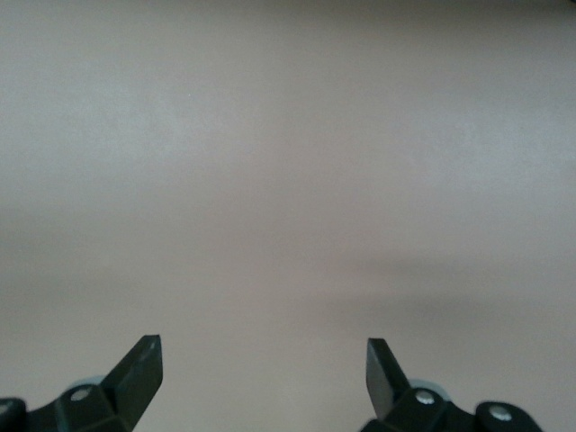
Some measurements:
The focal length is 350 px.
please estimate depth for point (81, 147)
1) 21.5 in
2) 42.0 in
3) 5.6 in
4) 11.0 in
1
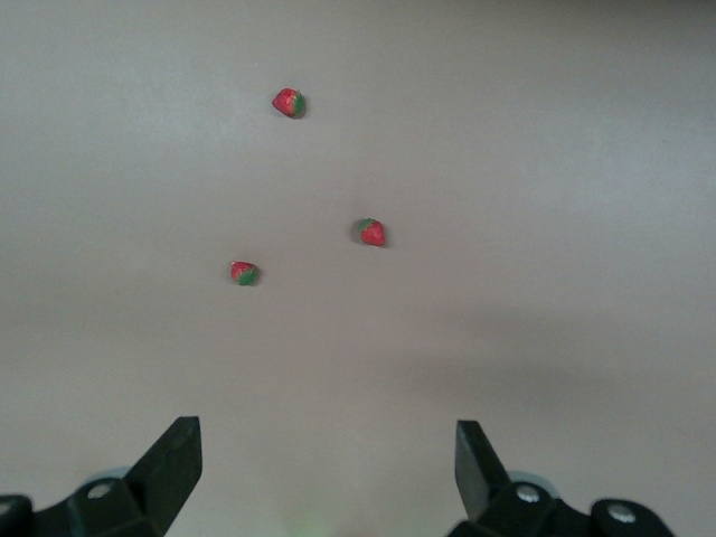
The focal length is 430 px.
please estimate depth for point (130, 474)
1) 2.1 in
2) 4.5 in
2
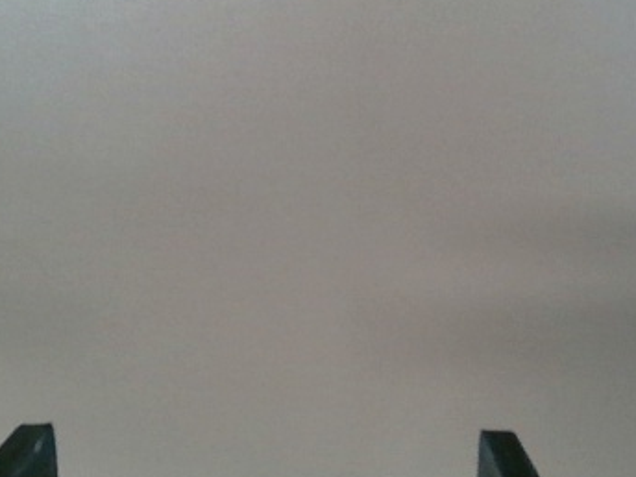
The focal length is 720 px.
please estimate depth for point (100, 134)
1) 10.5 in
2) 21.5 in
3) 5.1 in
2
